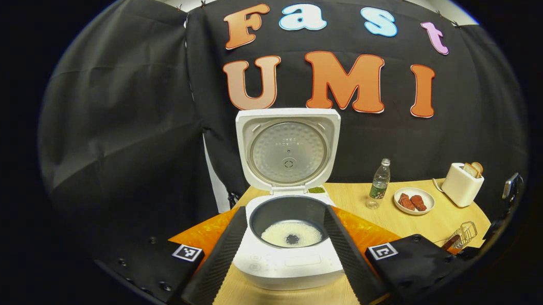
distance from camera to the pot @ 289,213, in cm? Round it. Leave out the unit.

46

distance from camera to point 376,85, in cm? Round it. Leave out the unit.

55

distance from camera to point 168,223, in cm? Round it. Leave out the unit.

70

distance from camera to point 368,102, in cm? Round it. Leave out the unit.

60

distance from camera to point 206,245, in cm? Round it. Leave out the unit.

8

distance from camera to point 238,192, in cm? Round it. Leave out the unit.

121

